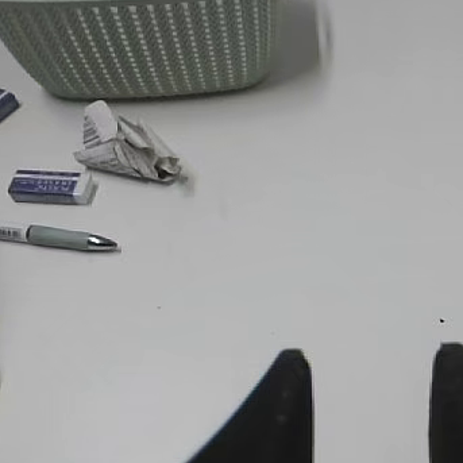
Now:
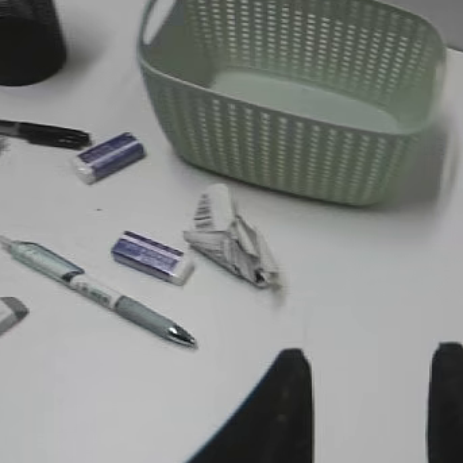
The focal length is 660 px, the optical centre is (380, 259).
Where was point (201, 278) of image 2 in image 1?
[106, 192]
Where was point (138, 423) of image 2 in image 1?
[80, 327]
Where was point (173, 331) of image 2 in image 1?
[92, 240]
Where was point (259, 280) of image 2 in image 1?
[163, 174]
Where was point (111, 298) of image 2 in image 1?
[20, 231]
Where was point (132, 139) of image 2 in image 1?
[2, 91]
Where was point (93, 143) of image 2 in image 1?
out of view
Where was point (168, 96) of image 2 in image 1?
[11, 24]
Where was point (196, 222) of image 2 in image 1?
[86, 145]
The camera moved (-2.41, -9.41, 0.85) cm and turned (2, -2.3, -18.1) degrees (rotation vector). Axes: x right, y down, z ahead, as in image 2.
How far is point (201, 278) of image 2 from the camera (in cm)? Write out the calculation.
In image 1: (106, 192)
Lens distortion: small
With the camera's turn undone = (106, 192) rotated by (-2, 2.3, 18.1) degrees = (167, 140)
Parallax in y = 140 - 278 = -138 px
Pixels from centre = 140 - 259 = -119 px
Depth = (focal length * move down - pixels from centre * move ahead) / parallax = (660 * (-9.41) - (-119) * 0.85) / (-138) = (-6210.6 - (-101.15)) / (-138) = -6109.45 / (-138) = 44.3 cm
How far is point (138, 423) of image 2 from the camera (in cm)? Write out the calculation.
In image 1: (80, 327)
Lens distortion: small
With the camera's turn undone = (80, 327) rotated by (-2, 2.3, 18.1) degrees = (101, 257)
Parallax in y = 257 - 423 = -166 px
Pixels from centre = 257 - 259 = -2 px
Depth = (focal length * move down - pixels from centre * move ahead) / parallax = (660 * (-9.41) - (-2) * 0.85) / (-166) = (-6210.6 - (-1.7)) / (-166) = -6208.9 / (-166) = 37.4 cm
